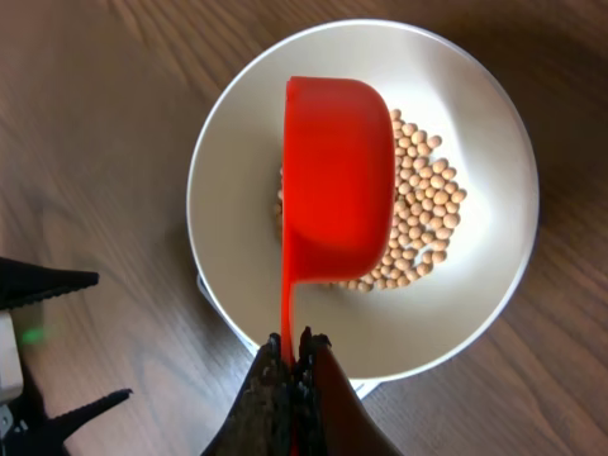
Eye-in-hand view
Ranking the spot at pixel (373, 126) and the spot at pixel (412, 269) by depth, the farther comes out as the spot at pixel (412, 269).
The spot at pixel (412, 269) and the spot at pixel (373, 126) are 0.156 meters apart.
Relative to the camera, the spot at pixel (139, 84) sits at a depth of 0.369 meters.
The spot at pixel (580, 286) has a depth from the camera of 0.243 meters.
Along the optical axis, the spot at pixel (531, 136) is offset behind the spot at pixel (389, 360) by 0.056 meters.
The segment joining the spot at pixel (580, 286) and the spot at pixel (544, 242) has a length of 0.031 meters.
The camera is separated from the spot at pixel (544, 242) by 0.249 meters.
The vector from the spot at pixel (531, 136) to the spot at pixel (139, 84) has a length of 0.320 meters.
